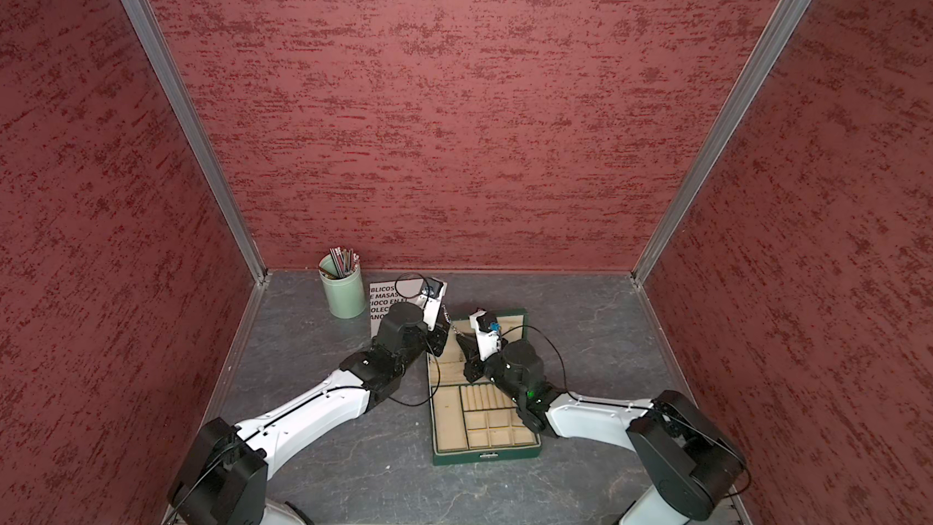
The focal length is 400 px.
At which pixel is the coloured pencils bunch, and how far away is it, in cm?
(344, 262), 106.3 cm
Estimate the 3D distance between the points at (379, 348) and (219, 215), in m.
0.709
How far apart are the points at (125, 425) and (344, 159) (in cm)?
71.7
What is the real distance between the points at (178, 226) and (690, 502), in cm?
104.0
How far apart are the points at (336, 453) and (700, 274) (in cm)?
98.1
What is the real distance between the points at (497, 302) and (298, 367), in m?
0.578
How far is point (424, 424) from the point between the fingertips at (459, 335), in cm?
22.7
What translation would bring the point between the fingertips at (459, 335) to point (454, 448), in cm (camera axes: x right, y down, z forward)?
-1.2, 23.4, -4.2
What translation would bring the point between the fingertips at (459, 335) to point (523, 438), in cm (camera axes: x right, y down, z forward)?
13.7, 21.7, -2.5
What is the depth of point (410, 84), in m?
0.839
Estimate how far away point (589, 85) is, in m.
0.842
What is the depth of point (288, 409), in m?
0.503
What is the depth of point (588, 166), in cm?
99.0
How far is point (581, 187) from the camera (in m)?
1.040
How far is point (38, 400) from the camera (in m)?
0.566
